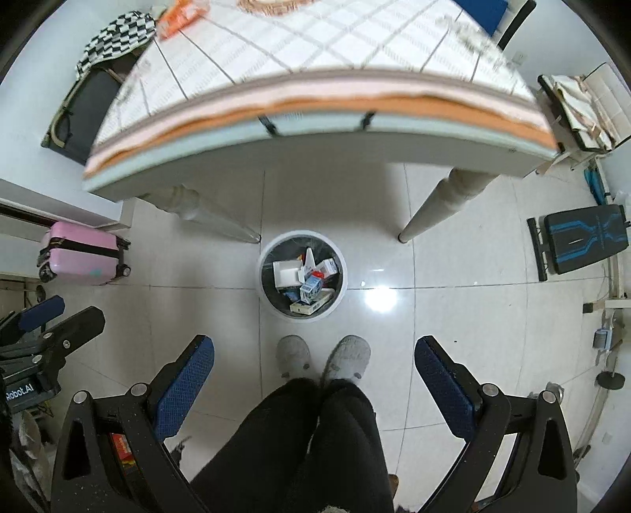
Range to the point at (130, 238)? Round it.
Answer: approximately 105 cm
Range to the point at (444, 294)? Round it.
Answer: approximately 85 cm
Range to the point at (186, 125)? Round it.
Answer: approximately 21 cm
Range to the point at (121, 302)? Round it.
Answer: approximately 102 cm
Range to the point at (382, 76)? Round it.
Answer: approximately 19 cm
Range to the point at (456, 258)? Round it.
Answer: approximately 86 cm
